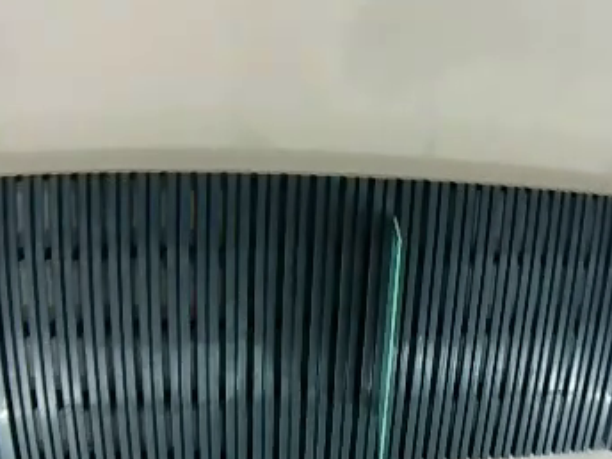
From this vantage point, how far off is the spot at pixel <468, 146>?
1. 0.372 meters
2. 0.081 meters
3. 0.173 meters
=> 1
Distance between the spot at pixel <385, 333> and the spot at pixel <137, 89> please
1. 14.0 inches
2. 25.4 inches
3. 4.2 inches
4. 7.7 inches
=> 4
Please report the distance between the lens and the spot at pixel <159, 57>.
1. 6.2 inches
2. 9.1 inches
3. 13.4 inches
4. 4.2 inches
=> 3
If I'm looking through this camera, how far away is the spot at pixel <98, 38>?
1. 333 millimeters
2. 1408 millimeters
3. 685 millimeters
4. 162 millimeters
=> 1
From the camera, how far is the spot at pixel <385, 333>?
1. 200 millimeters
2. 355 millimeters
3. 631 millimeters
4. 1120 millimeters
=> 2
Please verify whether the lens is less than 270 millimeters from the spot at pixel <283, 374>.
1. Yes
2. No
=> 2
